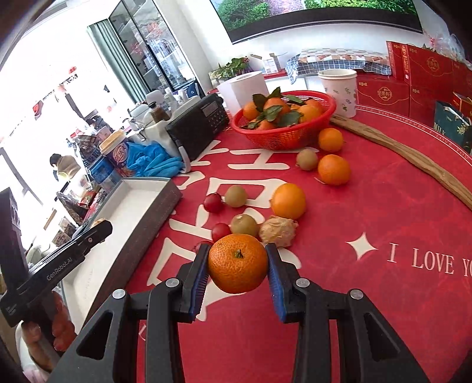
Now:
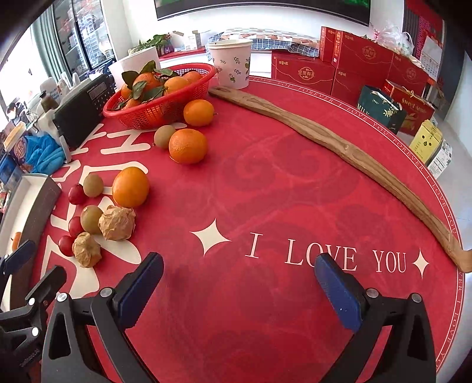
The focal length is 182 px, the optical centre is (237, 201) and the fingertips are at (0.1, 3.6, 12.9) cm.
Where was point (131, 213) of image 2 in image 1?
[294, 223]
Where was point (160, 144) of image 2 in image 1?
[303, 166]
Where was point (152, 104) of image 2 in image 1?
[292, 129]
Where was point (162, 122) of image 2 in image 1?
[296, 145]
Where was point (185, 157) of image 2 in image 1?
[335, 179]
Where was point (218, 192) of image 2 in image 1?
[363, 210]
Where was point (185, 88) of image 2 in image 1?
[321, 117]
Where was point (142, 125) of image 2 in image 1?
[276, 146]
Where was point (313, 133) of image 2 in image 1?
[420, 162]
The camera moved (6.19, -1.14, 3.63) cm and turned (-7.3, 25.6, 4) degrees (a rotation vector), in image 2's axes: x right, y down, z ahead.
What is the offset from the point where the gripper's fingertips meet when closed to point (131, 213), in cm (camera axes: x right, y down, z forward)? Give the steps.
Same point in image 1: (294, 223)
Lens distortion: too large to triangulate
Estimated depth ≈ 12.5 cm
Right of the camera ≈ -8.3 cm
Down from the camera ≈ 0.9 cm
Offset = (right, down, depth) - fingertips = (-8.3, 0.9, 12.5) - (0.1, 3.6, 12.9) = (-8.4, -2.7, -0.4) cm
Would closing now pinch that exact spot? no
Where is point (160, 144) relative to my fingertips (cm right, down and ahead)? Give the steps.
Same point in image 1: (303, 166)
Lens distortion: too large to triangulate
Estimated depth ≈ 17.3 cm
Right of the camera ≈ -8.2 cm
Down from the camera ≈ -6.0 cm
Offset = (right, down, depth) - fingertips = (-8.2, -6.0, 17.3) - (0.1, 3.6, 12.9) = (-8.3, -9.6, 4.4) cm
Would closing now pinch that exact spot? no
